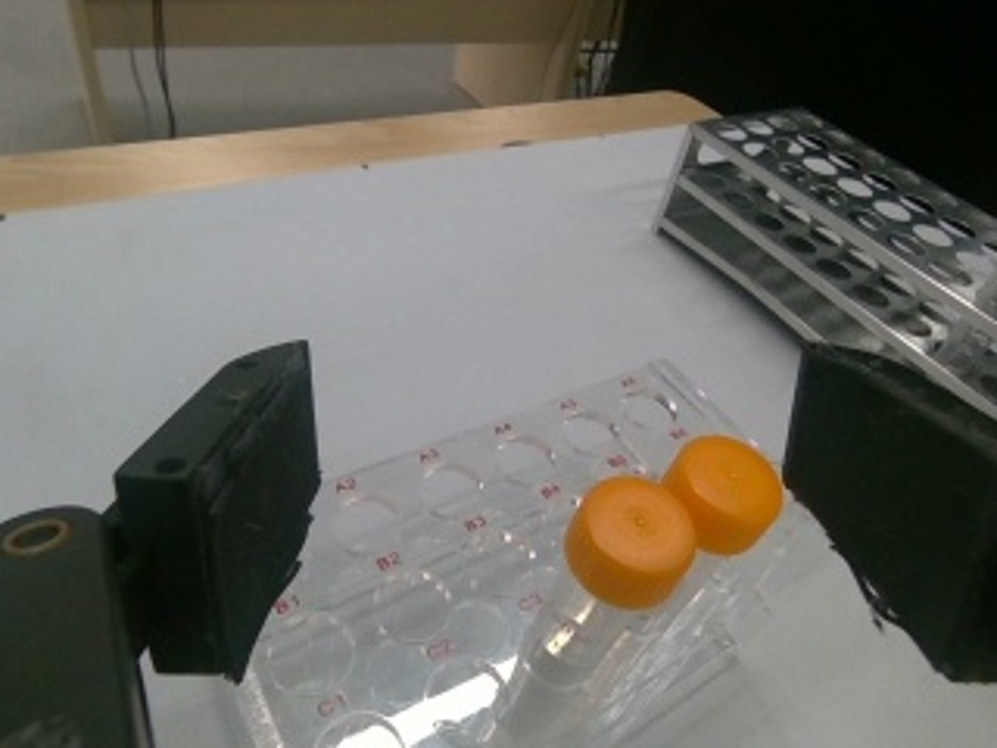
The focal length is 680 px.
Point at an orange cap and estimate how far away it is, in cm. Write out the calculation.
Position in the image: (630, 528)
Edges: (598, 597), (662, 487)
Size in the image = √((662 - 598)² + (597 - 487)²) = 127 px
Actual size ≈ 2.2 cm
Distance = focal length × actual size / size in the image = 680 × 2.2 / 127 = 11.8 cm
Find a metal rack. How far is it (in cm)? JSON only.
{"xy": [811, 210], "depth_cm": 33.5}
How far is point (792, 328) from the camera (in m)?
0.36
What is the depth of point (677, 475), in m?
0.12
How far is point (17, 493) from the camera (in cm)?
23.1
